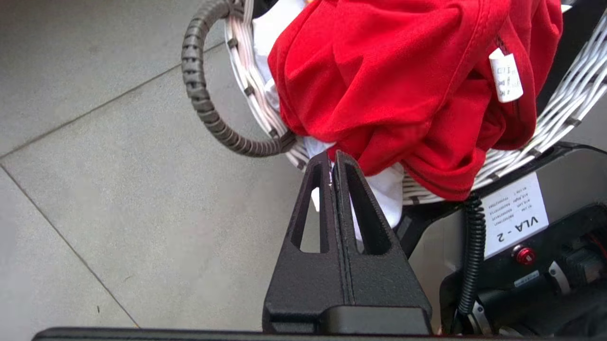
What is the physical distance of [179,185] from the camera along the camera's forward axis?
595 mm

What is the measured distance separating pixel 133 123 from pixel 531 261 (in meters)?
0.68

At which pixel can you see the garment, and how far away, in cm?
[402, 80], 16.3 cm

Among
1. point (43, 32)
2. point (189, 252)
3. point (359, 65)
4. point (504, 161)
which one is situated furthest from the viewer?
point (189, 252)

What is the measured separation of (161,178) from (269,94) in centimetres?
41.4

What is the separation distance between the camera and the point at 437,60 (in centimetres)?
16.0

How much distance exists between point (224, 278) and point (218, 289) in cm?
2.8

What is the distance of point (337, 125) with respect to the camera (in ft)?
0.59

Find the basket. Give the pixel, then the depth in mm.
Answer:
(559, 122), 287 mm

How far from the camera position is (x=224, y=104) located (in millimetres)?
584

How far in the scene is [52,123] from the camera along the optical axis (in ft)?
1.75

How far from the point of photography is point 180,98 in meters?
0.57

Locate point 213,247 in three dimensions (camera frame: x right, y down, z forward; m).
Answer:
(-0.189, 0.156, 0.639)

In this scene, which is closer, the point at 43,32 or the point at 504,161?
the point at 504,161

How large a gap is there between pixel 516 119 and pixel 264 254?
55.2 cm

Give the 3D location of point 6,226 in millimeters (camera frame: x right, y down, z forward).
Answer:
(-550, 100, 565)

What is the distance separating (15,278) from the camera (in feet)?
1.95

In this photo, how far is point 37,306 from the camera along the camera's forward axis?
2.020 ft

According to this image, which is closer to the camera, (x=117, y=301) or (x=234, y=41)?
(x=234, y=41)
